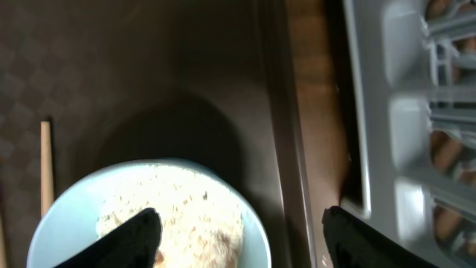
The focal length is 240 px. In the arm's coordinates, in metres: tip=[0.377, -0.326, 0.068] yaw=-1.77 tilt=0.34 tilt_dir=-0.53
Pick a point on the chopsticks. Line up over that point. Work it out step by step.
Chopsticks: pixel (45, 171)
Spot straight below the gripper: (226, 170)
Error right in the picture ≈ -0.116 m
Error up in the picture ≈ 0.000 m
Picture right, in the arm's axes = (cos(yaw), sin(yaw)) = (cos(-1.77), sin(-1.77)) = (-0.198, -0.980)
Picture up, in the arm's axes = (-sin(yaw), cos(yaw)) = (0.980, -0.198)
Move = error right × picture right + error up × picture up = -0.116 × (-0.198, -0.980) + 0.000 × (0.980, -0.198) = (0.023, 0.114) m
Target = tip + move = (0.377, -0.326) + (0.023, 0.114) = (0.400, -0.212) m
Length of the move = √(0.023² + 0.114²) = 0.116 m
Lined up already (within 0.02 m)? 0.116 ≥ 0.02, so no
